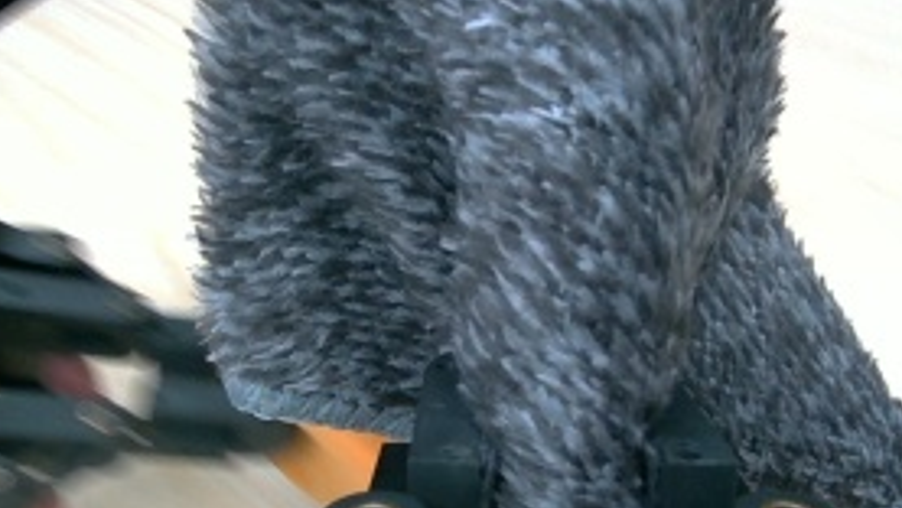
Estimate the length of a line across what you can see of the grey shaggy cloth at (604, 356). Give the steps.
Actual size ≈ 9.9 cm
Endpoints: (213, 356), (867, 356)
Size in the image = 867 − 213 = 654 px
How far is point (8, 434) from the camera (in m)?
0.154
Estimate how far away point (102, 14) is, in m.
0.439
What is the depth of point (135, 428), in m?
0.165
